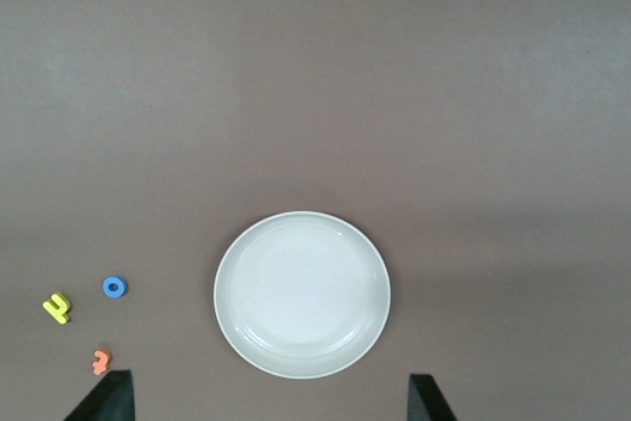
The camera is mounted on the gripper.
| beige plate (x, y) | x=303, y=296 |
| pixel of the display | Not in this picture |
